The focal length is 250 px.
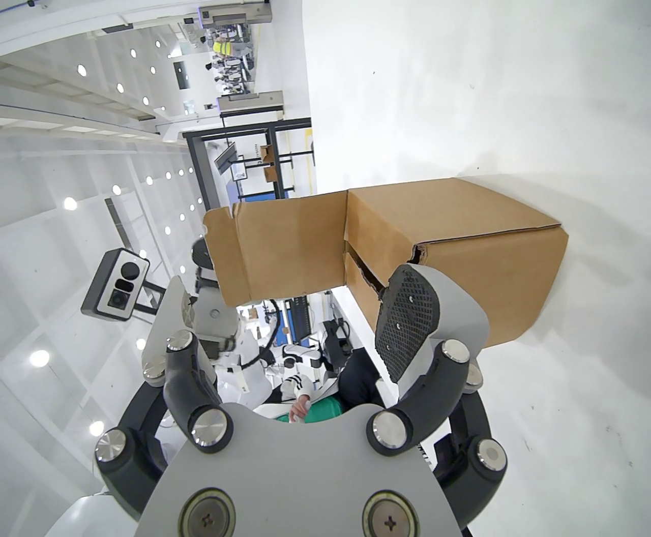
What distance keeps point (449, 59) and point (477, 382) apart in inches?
7.84

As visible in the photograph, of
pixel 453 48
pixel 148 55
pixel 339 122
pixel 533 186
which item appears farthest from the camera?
pixel 148 55

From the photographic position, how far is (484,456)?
6.5cm

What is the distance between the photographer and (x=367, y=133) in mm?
284

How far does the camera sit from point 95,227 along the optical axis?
3.531 meters

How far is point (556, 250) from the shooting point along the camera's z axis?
11.0cm

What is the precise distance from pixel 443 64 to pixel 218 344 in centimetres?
28.6

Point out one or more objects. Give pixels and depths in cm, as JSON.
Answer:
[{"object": "small brown carton", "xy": [457, 239], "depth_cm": 10.4}, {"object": "white worktop", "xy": [457, 76], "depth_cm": 15.5}]

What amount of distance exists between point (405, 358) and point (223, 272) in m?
0.125

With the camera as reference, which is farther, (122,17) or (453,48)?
(122,17)

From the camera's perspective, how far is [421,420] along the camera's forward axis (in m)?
0.062

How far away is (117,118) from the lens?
391.9 centimetres

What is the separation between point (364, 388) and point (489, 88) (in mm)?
1126

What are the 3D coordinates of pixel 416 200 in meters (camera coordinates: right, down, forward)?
(0.055, -0.031, 0.129)

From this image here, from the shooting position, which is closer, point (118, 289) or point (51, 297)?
point (118, 289)

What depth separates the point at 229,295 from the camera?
17.5 cm

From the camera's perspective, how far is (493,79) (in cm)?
13.2

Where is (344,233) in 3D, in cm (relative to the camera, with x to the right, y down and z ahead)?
(2.2, -1.8, 17.4)
